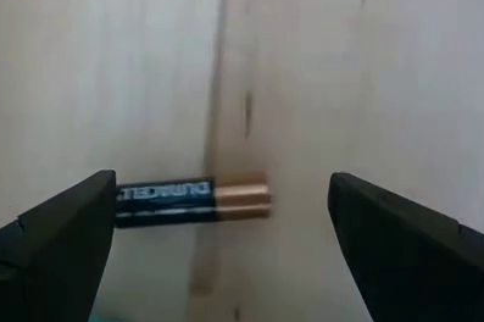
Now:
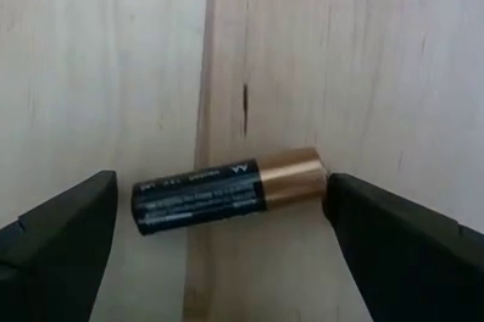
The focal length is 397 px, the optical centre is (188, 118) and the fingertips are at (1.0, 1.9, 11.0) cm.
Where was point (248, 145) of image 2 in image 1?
[250, 145]
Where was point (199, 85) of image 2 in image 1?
[210, 94]
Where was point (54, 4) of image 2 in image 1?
[90, 22]
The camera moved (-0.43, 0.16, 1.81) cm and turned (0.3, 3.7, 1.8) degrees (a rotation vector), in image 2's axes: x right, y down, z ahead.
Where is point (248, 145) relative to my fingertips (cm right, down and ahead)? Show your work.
Match in image 1: (250, 145)
Lens distortion: small
Without the rotation = (250, 145) rotated by (-0.3, -3.7, -1.8) degrees = (225, 145)
Shift in x = 225 − 248 = -23 px
Pixels from centre = 225 − 188 = 37 px
Depth = (focal length × move right − pixels from centre × move ahead) ÷ shift = (397 × (-0.43) − 37 × 1.81) ÷ (-23) = (-170.71 − 66.97) ÷ (-23) = -237.68 ÷ (-23) = 10.3 cm
Right of the camera = (x − centre x) × depth ÷ focal length = (248 − 188) × 10.3 ÷ 397 = 1.6 cm
Down from the camera = (y − centre y) × depth ÷ focal length = (145 − 118) × 10.3 ÷ 397 = 0.7 cm
Offset = (right, down, depth) − fingertips = (1.6, 0.7, 10.3) − (1.0, 1.9, 11.0) = (0.6, -1.2, -0.7) cm
If I closed now, would that point be between the fingertips? maybe
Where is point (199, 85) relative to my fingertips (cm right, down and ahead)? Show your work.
Match in image 1: (210, 94)
Lens distortion: small
Without the rotation = (210, 94) rotated by (-0.3, -3.7, -1.8) degrees = (184, 96)
Shift in x = 184 − 199 = -15 px
Pixels from centre = 184 − 188 = -4 px
Depth = (focal length × move right − pixels from centre × move ahead) ÷ shift = (397 × (-0.43) − (-4) × 1.81) ÷ (-15) = (-170.71 − (-7.24)) ÷ (-15) = -163.47 ÷ (-15) = 10.9 cm
Right of the camera = (x − centre x) × depth ÷ focal length = (199 − 188) × 10.9 ÷ 397 = 0.3 cm
Down from the camera = (y − centre y) × depth ÷ focal length = (85 − 118) × 10.9 ÷ 397 = -0.9 cm
Offset = (right, down, depth) − fingertips = (0.3, -0.9, 10.9) − (1.0, 1.9, 11.0) = (-0.7, -2.8, -0.1) cm
If I closed now, would that point be between the fingertips? no
